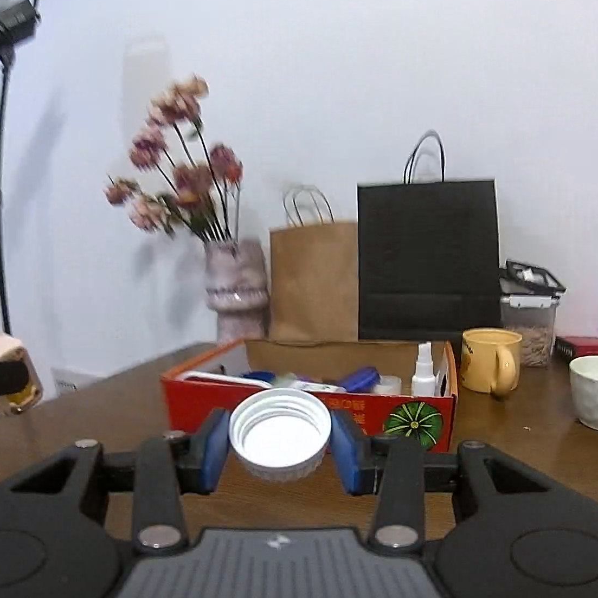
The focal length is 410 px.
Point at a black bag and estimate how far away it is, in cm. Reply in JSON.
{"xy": [428, 241], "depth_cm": 64.7}
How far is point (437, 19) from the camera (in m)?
0.629
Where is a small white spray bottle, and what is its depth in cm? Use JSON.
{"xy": [425, 380], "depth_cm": 42.7}
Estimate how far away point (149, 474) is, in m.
0.076
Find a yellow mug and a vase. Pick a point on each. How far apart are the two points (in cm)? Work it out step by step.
Yellow mug: pixel (491, 351), depth: about 50.8 cm
Vase: pixel (238, 297), depth: about 82.5 cm
Difference in the image plane: about 39.0 cm
Depth difference = 82.5 - 50.8 = 31.7 cm
Straight-line distance = sqrt(difference in the image plane^2 + depth difference^2) = sqrt(39.0^2 + 31.7^2) = 50.3 cm
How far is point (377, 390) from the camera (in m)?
0.523
